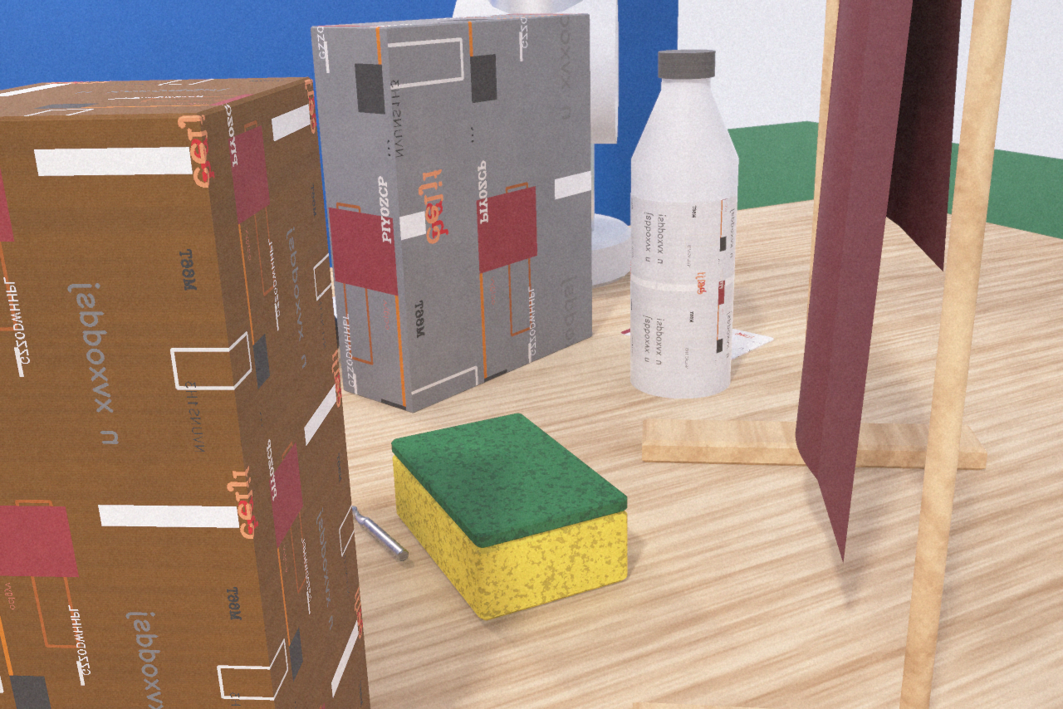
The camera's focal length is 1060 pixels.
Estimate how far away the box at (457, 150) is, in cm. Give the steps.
Actual size ≈ 20.5 cm
Endpoints: (449, 17), (472, 387)
Size in the image = sqrt((472 - 449)^2 + (387 - 17)^2) = 371 px
Depth = focal length * actual size / size in the image = 1060 * 20.5 / 371 = 58.6 cm
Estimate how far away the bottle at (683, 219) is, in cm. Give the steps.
Actual size ≈ 18.7 cm
Endpoints: (681, 398), (686, 50)
Size in the image = sqrt((686 - 681)^2 + (398 - 50)^2) = 348 px
Depth = focal length * actual size / size in the image = 1060 * 18.7 / 348 = 57.0 cm
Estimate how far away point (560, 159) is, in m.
0.640
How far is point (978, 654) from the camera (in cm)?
36.6
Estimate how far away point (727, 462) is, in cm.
51.2
